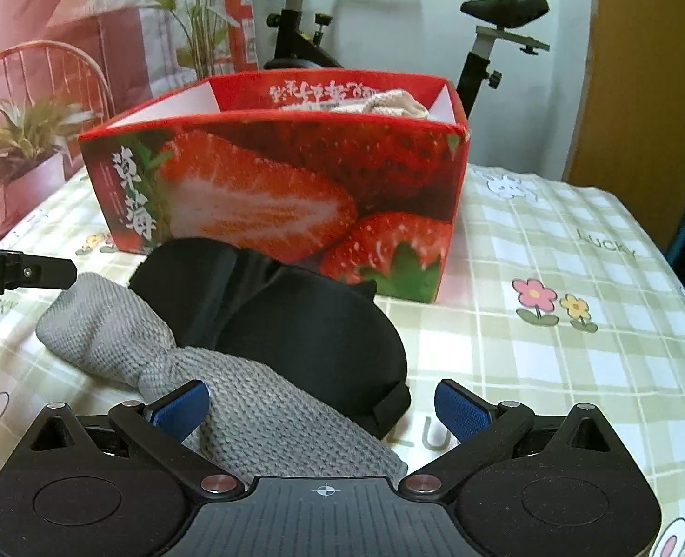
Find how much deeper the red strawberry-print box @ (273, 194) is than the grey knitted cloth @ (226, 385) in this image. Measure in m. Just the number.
0.08
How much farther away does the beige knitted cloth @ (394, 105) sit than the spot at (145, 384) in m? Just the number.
0.12
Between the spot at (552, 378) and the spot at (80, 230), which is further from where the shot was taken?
spot at (80, 230)
